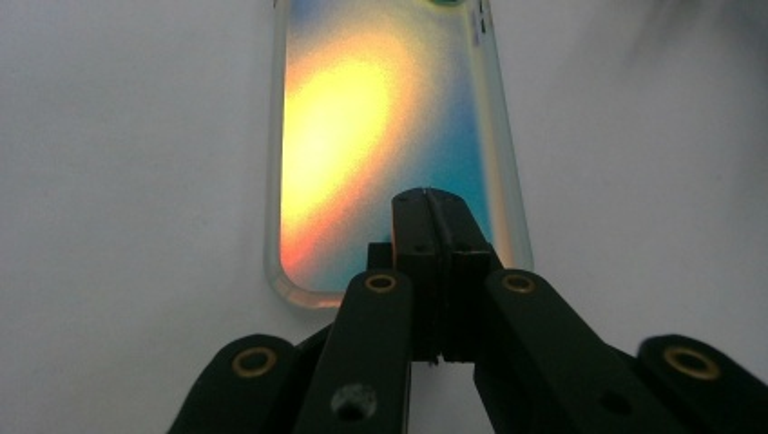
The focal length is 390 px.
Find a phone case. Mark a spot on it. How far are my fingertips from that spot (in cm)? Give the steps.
Where the fingertips would meet: pixel (419, 224), depth ≈ 11.2 cm
Phone case: pixel (390, 125), depth ≈ 12.7 cm
Forward = object depth - fingertip depth = 12.7 - 11.2 = 1.5 cm
Right of the fingertips ≈ -0.8 cm
Down from the fingertips ≈ -3.2 cm
Straight-line distance = √(forward² + right² + down²) = √(1.5² + (-0.8)² + (-3.2)²) = 3.6 cm
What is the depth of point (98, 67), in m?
0.108
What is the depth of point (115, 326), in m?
0.090
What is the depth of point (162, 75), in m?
0.112
